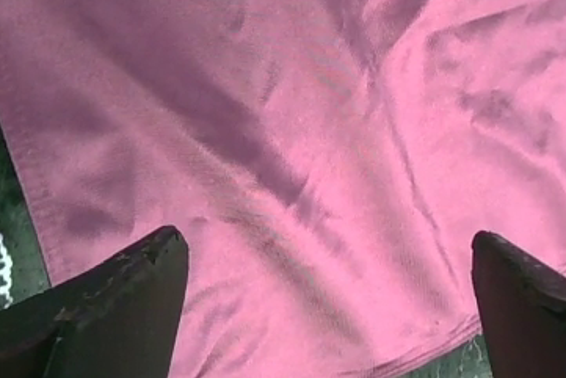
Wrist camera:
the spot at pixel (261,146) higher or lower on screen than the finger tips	higher
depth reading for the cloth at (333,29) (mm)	232
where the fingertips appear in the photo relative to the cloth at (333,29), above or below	below
